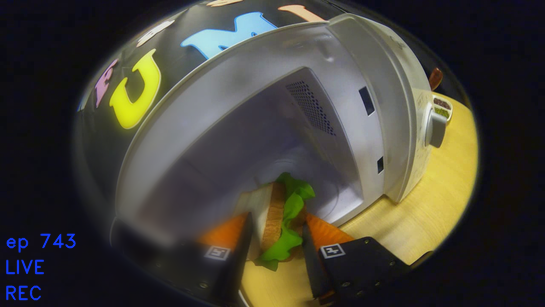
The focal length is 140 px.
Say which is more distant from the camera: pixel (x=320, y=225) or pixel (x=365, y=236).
Pixel (x=365, y=236).
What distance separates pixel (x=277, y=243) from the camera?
8.8cm.
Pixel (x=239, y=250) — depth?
6.7cm.
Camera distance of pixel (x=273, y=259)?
8.2cm.
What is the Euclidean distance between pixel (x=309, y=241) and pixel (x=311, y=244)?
0.6cm.
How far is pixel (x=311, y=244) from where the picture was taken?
7.4cm.
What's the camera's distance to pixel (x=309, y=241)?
8.0cm.
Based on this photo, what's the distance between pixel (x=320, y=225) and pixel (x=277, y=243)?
4.0cm.
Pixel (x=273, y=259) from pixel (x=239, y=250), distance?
3.7cm.
